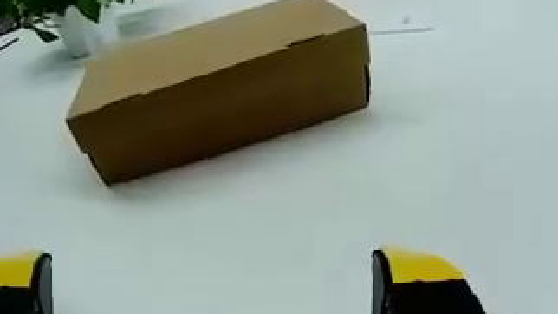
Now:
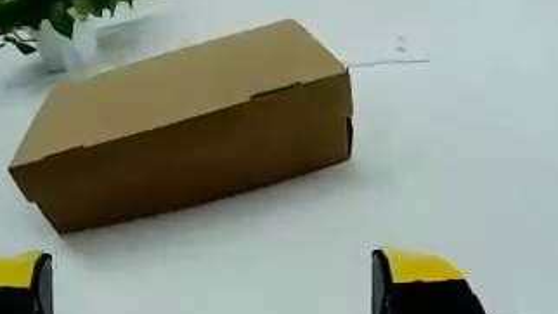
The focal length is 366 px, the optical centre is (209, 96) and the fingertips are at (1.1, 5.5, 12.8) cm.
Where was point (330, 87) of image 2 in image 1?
[351, 37]
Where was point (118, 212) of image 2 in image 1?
[161, 161]
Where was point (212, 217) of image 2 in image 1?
[243, 162]
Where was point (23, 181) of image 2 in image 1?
[79, 132]
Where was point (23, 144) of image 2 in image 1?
[77, 99]
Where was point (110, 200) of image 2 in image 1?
[157, 147]
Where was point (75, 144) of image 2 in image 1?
[132, 93]
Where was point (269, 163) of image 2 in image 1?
[295, 111]
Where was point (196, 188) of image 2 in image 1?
[228, 136]
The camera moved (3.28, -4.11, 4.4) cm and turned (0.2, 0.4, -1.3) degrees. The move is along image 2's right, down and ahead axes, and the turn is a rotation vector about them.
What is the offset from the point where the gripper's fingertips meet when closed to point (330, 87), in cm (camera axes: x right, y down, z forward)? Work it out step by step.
In image 1: (351, 37)
Lens distortion: too large to triangulate
Depth by eye: about 27.3 cm
Right of the camera: about 9.4 cm
Down from the camera: about -0.7 cm
From the fingertips = (right, down, depth) - fingertips = (9.4, -0.7, 27.3) - (1.1, 5.5, 12.8) = (8.3, -6.2, 14.5) cm
Between the fingers? no
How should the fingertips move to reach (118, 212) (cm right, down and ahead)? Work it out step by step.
In image 1: (161, 161)
Lens distortion: too large to triangulate
Depth by eye: about 31.4 cm
Right of the camera: about -8.3 cm
Down from the camera: about 10.6 cm
From the fingertips = (right, down, depth) - fingertips = (-8.3, 10.6, 31.4) - (1.1, 5.5, 12.8) = (-9.4, 5.1, 18.6) cm
Between the fingers? no
